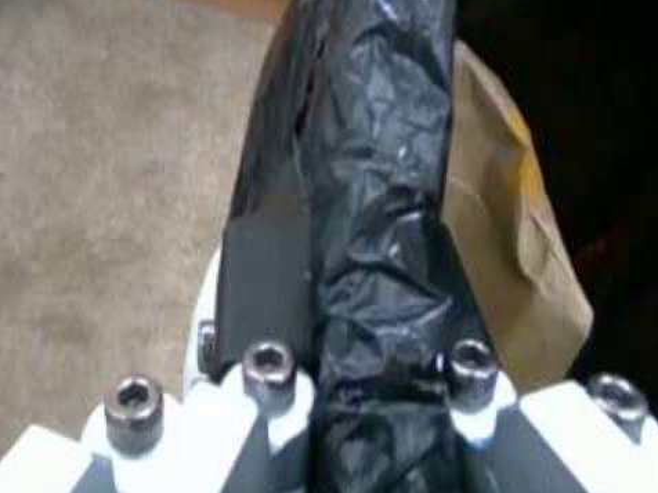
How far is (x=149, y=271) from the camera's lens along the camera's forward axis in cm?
75.6

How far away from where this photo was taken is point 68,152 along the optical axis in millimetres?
814

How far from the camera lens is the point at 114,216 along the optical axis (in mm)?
781

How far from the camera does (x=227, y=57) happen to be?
102.0 cm

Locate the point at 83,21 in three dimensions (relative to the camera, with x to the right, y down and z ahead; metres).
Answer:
(-0.366, -0.253, 0.963)

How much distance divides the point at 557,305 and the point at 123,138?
743 millimetres

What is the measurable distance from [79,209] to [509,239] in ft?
2.183

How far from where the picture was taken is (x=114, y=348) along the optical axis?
0.688 meters

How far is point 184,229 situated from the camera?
2.642 feet

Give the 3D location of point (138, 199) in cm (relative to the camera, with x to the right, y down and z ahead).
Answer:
(-23.4, -4.4, 80.9)

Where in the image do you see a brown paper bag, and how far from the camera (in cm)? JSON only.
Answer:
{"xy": [509, 249], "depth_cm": 20.6}

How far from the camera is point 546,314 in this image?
20.5 cm

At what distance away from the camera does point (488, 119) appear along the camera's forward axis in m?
0.203
